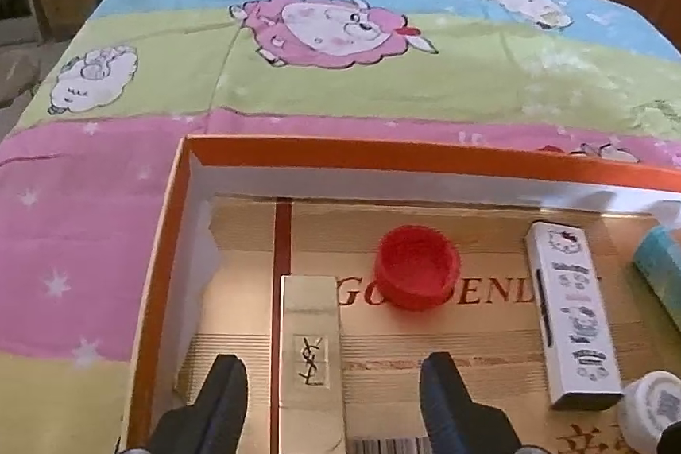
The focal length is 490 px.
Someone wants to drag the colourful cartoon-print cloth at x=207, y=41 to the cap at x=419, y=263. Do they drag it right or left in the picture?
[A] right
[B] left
[A]
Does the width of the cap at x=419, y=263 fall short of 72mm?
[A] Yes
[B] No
[A]
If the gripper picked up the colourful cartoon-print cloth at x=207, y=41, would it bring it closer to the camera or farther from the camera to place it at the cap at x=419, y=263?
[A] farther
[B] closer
[B]
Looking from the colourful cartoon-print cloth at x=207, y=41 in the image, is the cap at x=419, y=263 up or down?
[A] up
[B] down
[B]
